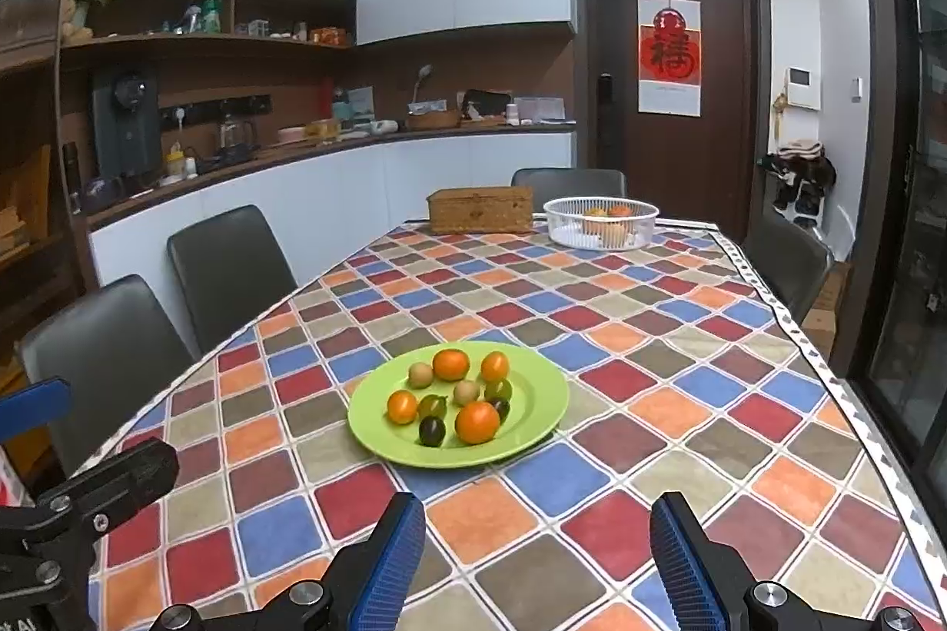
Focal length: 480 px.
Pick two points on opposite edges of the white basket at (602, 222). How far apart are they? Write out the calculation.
True size ~ 23.9 cm
Opposite edges: (545, 218), (654, 228)
Size in pixels = sqrt((654 - 545)**2 + (228 - 218)**2) = 109 px
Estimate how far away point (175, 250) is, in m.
0.911
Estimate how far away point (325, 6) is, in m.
1.590
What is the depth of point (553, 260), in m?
0.916
